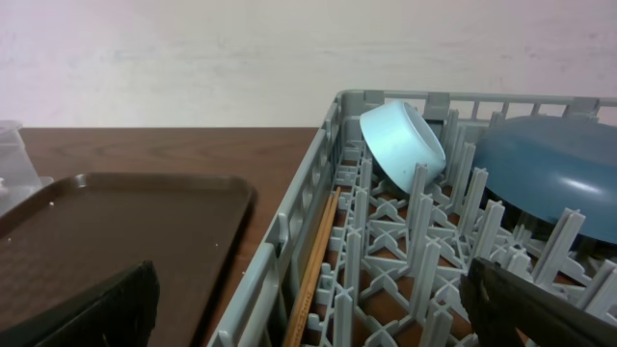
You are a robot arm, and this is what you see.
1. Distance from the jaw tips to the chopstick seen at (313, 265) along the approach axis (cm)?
15.3 centimeters.
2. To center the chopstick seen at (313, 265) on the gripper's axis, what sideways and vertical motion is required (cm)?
Right by 0.7 centimeters and down by 12.5 centimeters.
